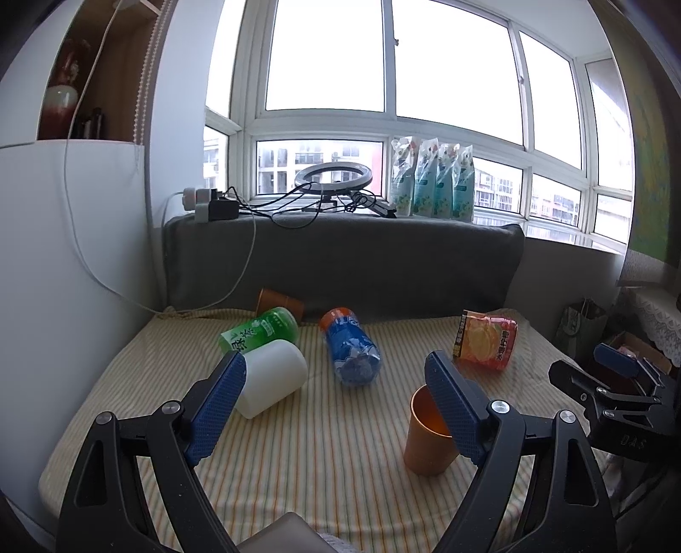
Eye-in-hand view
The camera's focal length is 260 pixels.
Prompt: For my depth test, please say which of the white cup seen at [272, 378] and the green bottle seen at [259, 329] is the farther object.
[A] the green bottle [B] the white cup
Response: A

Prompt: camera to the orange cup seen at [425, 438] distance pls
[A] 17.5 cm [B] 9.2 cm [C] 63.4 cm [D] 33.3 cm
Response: A

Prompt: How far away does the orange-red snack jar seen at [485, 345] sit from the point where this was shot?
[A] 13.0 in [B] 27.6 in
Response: A

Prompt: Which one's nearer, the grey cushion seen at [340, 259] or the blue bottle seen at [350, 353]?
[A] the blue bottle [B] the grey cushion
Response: A

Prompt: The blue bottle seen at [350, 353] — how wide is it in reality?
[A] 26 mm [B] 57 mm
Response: B

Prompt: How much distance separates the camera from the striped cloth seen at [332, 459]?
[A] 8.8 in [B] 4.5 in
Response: A

